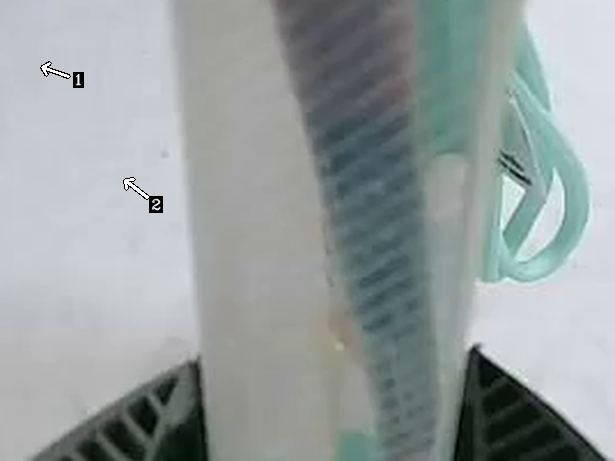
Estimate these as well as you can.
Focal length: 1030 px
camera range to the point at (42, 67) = 37 cm
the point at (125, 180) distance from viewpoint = 33 cm
